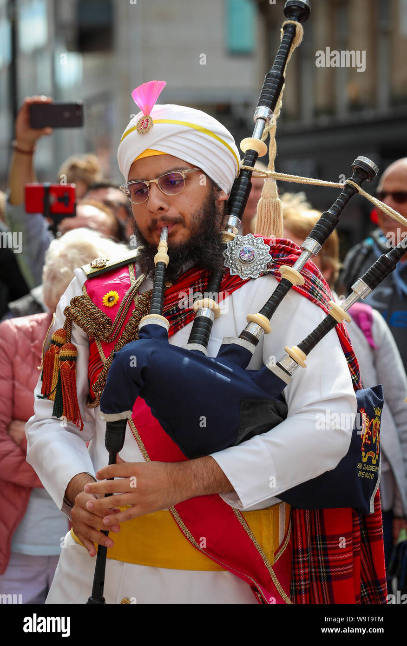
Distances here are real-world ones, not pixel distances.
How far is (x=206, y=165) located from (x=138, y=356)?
41.2 inches

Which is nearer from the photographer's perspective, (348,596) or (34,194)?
(348,596)

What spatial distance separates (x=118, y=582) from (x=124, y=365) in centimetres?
97

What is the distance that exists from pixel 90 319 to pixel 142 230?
1.05 feet

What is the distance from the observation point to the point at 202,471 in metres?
4.13

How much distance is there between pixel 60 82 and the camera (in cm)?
1664

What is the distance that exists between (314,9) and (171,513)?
29.3 metres

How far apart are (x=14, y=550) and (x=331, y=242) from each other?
2.42 meters

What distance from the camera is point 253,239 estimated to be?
15.8 feet

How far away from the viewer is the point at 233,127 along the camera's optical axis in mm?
37562

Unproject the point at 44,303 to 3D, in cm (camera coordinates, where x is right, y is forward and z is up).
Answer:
(-70, 698, 9)

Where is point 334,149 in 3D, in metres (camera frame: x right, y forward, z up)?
(2.67, 32.06, 3.54)

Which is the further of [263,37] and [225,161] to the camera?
[263,37]

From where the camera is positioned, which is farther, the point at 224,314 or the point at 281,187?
the point at 281,187

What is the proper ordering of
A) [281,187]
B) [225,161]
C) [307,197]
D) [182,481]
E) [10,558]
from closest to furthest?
[182,481]
[225,161]
[10,558]
[281,187]
[307,197]

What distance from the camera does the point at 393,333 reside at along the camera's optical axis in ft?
27.5

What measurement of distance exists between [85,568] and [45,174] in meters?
45.6

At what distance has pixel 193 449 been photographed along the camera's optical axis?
13.8 ft

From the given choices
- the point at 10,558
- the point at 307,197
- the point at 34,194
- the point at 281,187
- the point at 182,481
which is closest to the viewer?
the point at 182,481

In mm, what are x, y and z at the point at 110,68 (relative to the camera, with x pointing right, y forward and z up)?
(-2610, 44094, 7141)

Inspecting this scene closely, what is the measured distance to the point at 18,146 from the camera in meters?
9.01

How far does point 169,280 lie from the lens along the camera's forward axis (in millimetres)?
4934

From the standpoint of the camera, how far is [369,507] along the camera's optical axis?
4.54 metres
